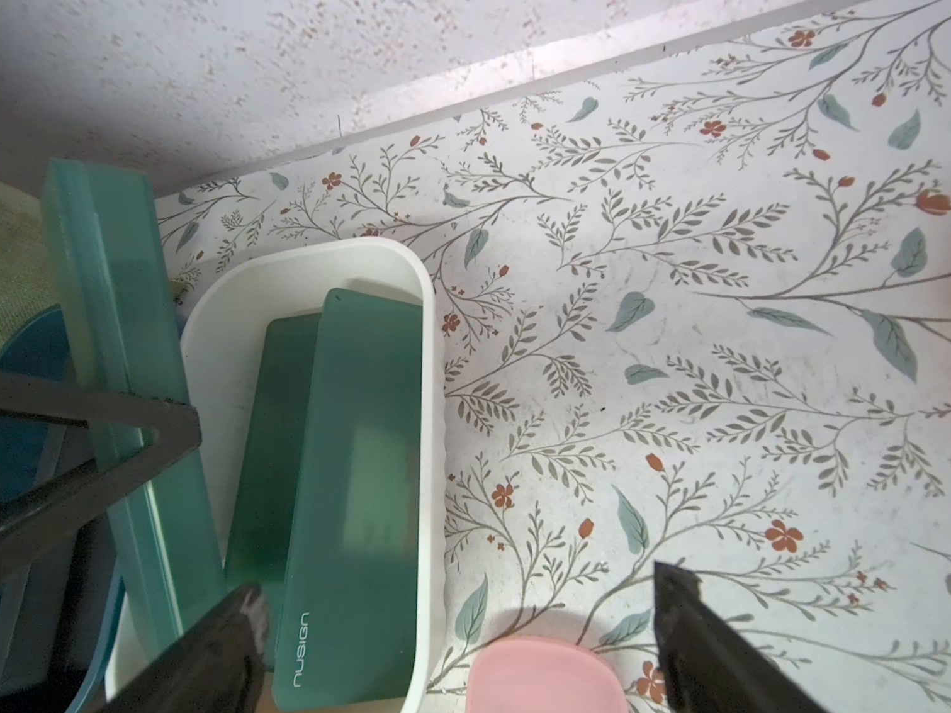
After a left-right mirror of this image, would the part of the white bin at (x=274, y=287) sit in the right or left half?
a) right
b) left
a
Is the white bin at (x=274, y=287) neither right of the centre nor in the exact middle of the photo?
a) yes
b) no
a
